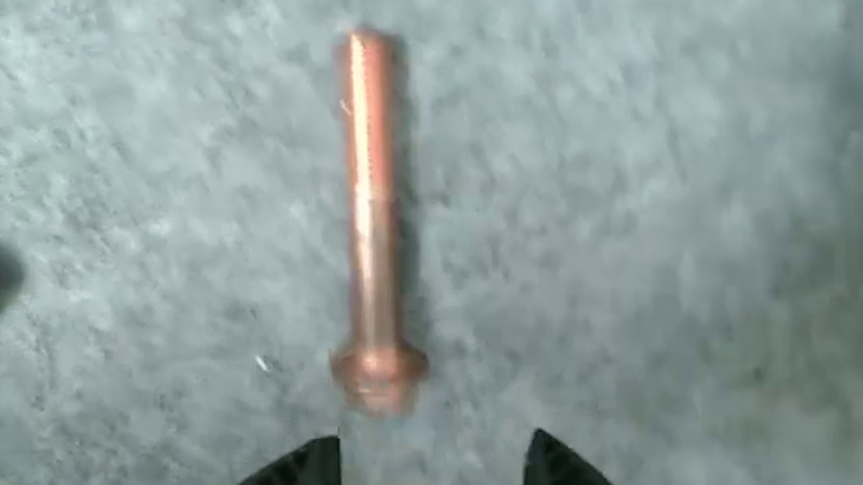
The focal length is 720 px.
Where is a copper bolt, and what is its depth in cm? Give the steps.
Pixel: (370, 224)
Edges: (377, 412), (390, 42)
Apparent size = √((390 − 377)² + (412 − 42)²) = 370 px
True size ≈ 7.7 cm
Depth = focal length × true size / apparent size = 720 × 7.7 / 370 = 15.0 cm
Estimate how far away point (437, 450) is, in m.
0.177
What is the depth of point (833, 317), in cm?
15.5
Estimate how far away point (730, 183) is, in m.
0.144
